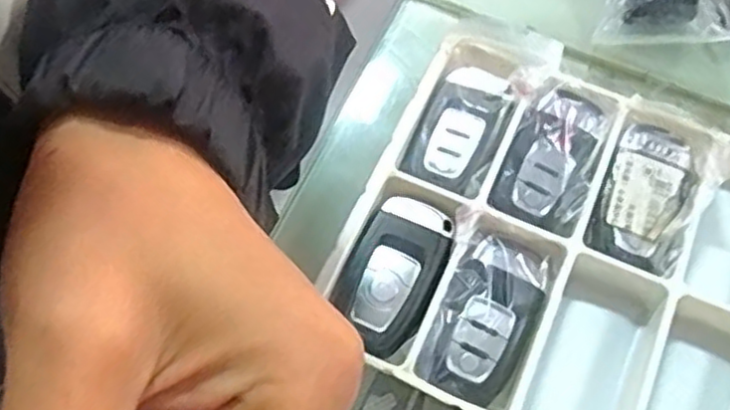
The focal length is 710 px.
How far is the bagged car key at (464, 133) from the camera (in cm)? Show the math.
Edge pixels: (485, 70), (435, 185)
Actual size ≈ 6.2 cm
Apparent size = √((485 - 435)² + (185 - 70)²) = 125 px
Distance from the camera = focal length · actual size / apparent size = 710 · 6.2 / 125 = 35.2 cm
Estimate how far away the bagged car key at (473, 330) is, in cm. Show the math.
Edge pixels: (520, 246), (452, 395)
Actual size ≈ 7.3 cm
Apparent size = √((520 - 452)² + (395 - 246)²) = 164 px
Distance from the camera = focal length · actual size / apparent size = 710 · 7.3 / 164 = 31.6 cm
